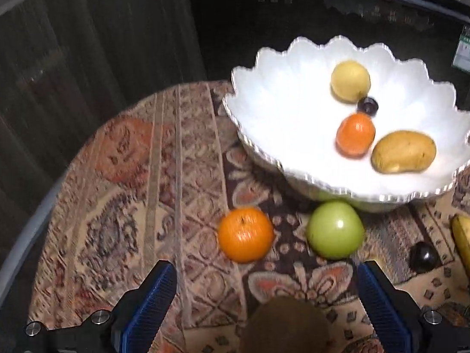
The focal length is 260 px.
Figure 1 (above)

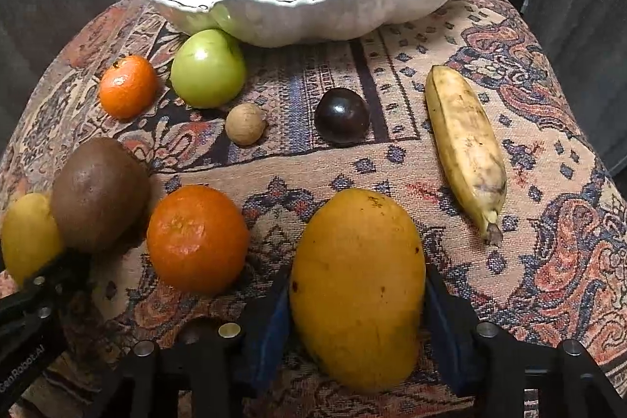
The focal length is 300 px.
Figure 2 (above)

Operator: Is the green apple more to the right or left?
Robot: left
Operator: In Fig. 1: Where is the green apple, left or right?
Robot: right
